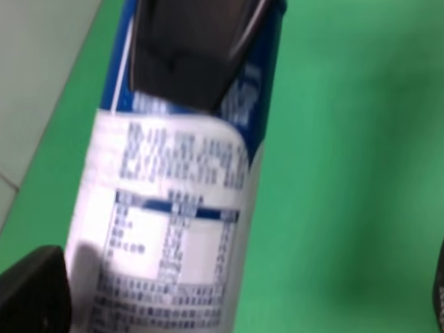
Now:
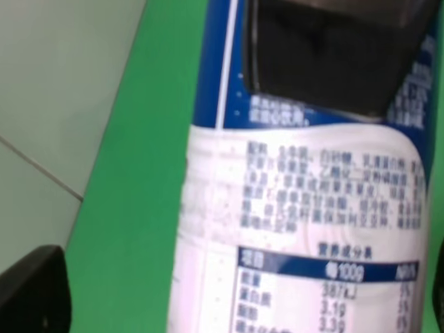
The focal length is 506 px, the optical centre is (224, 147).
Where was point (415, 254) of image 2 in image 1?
[236, 206]
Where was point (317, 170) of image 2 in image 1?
[172, 144]
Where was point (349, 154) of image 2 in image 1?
[194, 136]
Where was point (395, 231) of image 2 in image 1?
[221, 188]
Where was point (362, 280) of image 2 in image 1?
[195, 216]
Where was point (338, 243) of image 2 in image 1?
[181, 191]
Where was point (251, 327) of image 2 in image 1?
[119, 242]
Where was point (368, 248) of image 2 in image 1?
[201, 196]
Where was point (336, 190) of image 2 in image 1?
[183, 158]
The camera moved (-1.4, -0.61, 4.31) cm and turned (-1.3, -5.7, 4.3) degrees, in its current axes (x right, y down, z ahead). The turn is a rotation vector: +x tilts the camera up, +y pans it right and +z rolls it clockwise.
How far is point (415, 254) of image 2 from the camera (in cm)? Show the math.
In image 1: (236, 206)
Lens distortion: small
Corrected for the turn = (236, 206) rotated by (1.3, 5.7, -4.3) degrees = (291, 192)
Parallax in x = 291 − 415 = -124 px
Pixels from centre = 291 − 224 = 67 px
Depth = (focal length × move right − pixels from centre × move ahead) ÷ parallax = (506 × (-1.4) − 67 × 4.31) ÷ (-124) = (-708.4 − 288.77) ÷ (-124) = -997.17 ÷ (-124) = 8.0 cm
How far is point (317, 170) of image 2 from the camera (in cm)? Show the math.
In image 1: (172, 144)
Lens distortion: small
Corrected for the turn = (172, 144) rotated by (1.3, 5.7, -4.3) degrees = (222, 135)
Parallax in x = 222 − 317 = -95 px
Pixels from centre = 222 − 224 = -2 px
Depth = (focal length × move right − pixels from centre × move ahead) ÷ parallax = (506 × (-1.4) − (-2) × 4.31) ÷ (-95) = (-708.4 − (-8.62)) ÷ (-95) = -699.78 ÷ (-95) = 7.4 cm
